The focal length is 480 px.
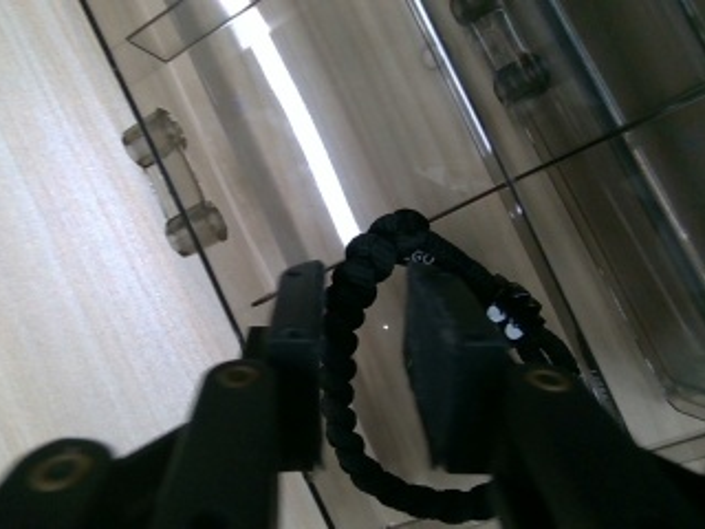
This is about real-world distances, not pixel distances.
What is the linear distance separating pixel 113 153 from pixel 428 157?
0.323 ft

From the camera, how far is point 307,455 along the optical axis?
0.240 feet

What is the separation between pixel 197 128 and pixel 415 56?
71mm

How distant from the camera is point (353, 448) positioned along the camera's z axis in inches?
3.82

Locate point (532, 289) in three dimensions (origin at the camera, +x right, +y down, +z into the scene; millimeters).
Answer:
(54, 8, 149)

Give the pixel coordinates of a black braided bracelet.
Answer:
(342, 320)

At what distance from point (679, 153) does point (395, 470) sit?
129mm

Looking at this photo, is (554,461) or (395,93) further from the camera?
(395,93)

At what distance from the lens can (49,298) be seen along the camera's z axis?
14.5 cm

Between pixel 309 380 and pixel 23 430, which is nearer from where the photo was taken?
pixel 309 380

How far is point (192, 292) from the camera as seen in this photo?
146 millimetres

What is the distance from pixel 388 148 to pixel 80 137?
0.097 m

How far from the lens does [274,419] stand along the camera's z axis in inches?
2.34

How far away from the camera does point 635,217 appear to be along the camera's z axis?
15.0cm

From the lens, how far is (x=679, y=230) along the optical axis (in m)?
0.150

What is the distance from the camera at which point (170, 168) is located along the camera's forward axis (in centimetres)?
11.2

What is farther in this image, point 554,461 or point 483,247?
point 483,247

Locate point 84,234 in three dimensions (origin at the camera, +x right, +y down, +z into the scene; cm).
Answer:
(-8.5, -0.9, 14.5)
